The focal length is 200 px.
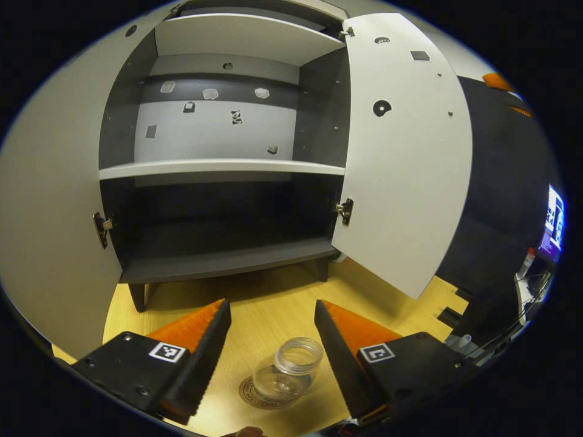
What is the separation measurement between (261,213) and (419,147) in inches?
18.88

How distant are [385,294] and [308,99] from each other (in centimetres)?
67.6

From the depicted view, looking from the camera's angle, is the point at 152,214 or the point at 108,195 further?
the point at 152,214

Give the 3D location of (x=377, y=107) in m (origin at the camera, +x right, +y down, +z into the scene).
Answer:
(0.168, -0.238, 0.284)

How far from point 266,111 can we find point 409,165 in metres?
0.45

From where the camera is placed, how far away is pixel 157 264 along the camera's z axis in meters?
0.29

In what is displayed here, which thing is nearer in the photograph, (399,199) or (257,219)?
(399,199)

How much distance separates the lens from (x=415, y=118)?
0.747 feet

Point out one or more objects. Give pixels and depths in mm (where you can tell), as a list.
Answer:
- white cabinet [226,166]: 271 mm
- lit screen [552,221]
- round brown coaster [257,397]

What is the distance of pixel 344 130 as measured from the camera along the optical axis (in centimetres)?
38.7

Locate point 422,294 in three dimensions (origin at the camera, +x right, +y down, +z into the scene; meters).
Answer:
(0.416, 0.260, 0.458)

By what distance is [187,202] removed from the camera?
49.7 centimetres

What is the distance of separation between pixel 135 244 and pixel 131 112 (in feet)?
1.20

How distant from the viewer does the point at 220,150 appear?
49.6 cm

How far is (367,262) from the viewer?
36.4cm

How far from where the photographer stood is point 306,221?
555mm

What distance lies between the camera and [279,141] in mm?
565

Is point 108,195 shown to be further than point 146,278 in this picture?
No
